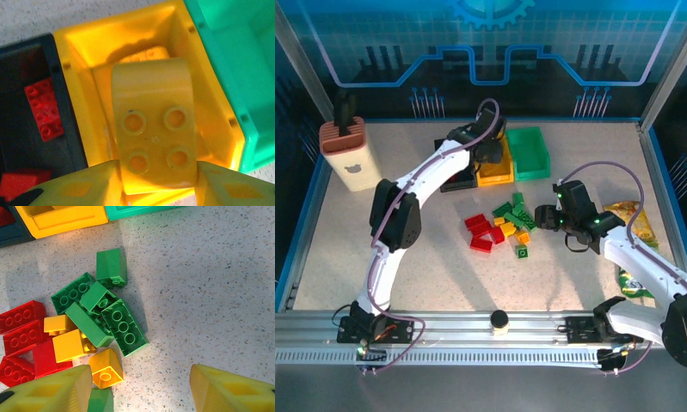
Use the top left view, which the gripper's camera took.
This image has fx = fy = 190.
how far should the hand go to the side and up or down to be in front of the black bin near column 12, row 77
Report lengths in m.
0.148 left; 0.008 up
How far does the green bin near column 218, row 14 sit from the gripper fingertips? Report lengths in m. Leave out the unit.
0.190
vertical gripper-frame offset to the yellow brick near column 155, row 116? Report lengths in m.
0.032 up
